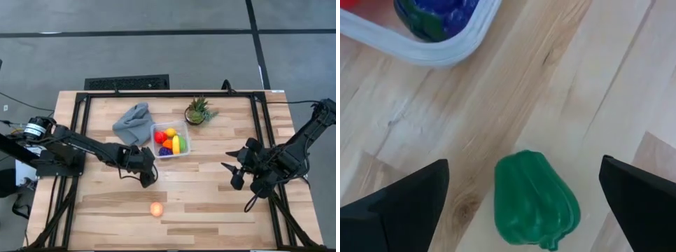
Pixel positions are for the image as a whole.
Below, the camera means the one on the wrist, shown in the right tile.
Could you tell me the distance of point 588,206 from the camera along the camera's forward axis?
0.167 metres

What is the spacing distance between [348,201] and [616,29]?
233mm

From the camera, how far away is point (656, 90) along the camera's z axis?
0.187 meters

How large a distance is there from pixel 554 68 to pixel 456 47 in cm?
10.0

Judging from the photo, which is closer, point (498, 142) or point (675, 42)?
point (498, 142)

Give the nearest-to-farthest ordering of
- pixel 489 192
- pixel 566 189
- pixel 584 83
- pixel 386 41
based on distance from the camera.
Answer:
pixel 386 41
pixel 566 189
pixel 489 192
pixel 584 83

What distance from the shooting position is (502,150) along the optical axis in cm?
16.0

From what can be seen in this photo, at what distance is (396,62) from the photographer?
0.502 feet

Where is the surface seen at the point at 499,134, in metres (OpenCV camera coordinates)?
(-0.006, 0.006, 0.161)

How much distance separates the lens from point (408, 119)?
0.495 ft

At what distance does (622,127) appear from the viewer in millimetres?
178

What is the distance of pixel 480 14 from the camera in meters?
0.094

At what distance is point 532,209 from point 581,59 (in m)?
0.121

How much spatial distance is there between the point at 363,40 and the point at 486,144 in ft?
0.312

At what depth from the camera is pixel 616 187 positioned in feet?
0.303

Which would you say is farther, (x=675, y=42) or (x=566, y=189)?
(x=675, y=42)

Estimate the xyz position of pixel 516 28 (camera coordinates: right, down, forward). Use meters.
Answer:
(0.006, -0.073, 0.171)
